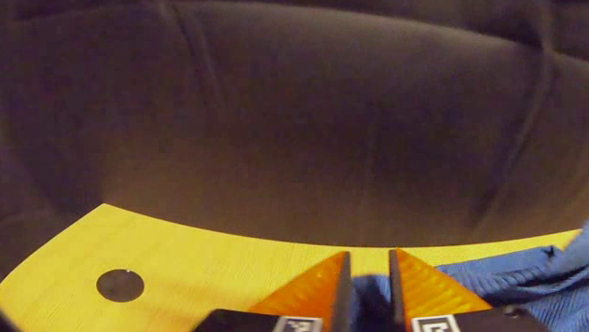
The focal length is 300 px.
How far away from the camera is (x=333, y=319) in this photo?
0.081 metres

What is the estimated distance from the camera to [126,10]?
0.186 m

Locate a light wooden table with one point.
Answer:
(209,266)

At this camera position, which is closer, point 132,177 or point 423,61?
point 423,61

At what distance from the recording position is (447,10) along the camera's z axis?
0.477 feet

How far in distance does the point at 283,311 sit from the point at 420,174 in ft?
0.596

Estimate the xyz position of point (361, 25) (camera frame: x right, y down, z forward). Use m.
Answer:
(0.039, -0.100, 0.165)

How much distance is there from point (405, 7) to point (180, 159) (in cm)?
22.9

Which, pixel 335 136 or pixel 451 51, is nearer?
pixel 451 51

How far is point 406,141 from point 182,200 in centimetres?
22.6

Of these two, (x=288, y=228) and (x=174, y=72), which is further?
(x=288, y=228)

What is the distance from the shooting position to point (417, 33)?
160mm

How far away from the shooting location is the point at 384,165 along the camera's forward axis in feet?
0.749

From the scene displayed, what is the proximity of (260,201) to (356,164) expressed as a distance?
100 mm

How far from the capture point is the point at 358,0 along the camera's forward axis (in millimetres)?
154

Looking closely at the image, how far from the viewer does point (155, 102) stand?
0.754ft

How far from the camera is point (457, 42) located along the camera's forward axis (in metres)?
0.158

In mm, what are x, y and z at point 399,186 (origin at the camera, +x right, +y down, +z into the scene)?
(87, 22, 238)
